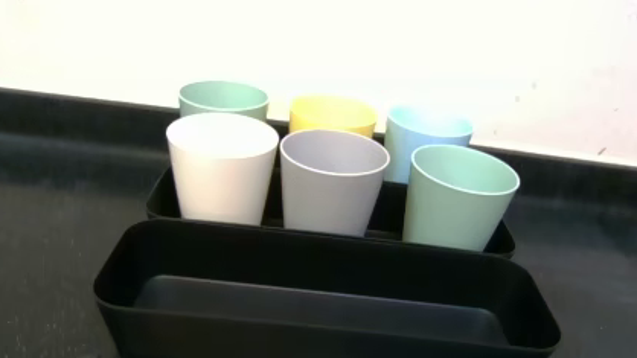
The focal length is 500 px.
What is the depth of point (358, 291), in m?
0.349
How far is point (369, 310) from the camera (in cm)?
34.1
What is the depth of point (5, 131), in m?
0.484
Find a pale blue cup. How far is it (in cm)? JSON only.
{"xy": [418, 119], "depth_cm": 46.0}
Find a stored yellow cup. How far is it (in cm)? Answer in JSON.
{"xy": [320, 111], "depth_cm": 45.1}
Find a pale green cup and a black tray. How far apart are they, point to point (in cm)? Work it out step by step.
Pale green cup: at (442, 218), depth ≈ 34.8 cm
Black tray: at (226, 294), depth ≈ 33.6 cm
Difference in the image plane ≈ 15.9 cm
Depth difference = 34.8 - 33.6 = 1.2 cm
Straight-line distance = √(difference in the image plane² + depth difference²) = √(15.9² + 1.2²) = 15.9 cm
